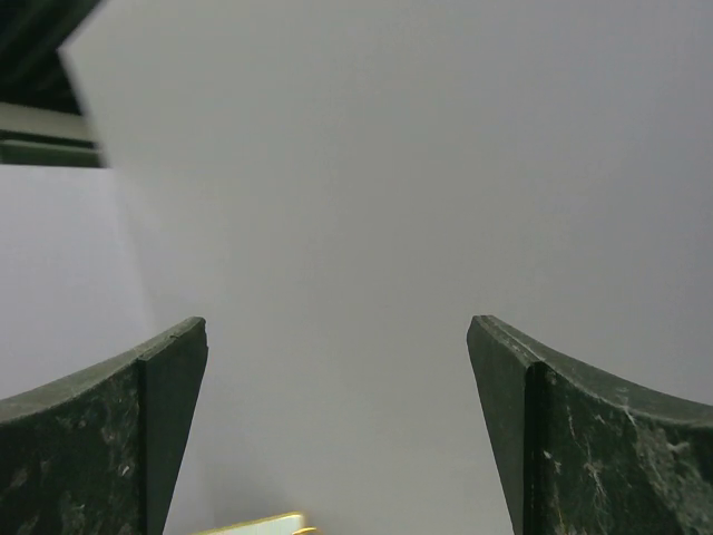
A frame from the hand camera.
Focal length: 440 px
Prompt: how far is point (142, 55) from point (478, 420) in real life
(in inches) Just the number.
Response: 35.9

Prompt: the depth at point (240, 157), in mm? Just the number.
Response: 773

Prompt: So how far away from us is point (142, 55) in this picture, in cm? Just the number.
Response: 86.1

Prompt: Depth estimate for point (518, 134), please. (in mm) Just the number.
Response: 526

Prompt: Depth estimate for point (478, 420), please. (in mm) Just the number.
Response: 631

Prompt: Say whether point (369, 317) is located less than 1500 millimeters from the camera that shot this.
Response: yes

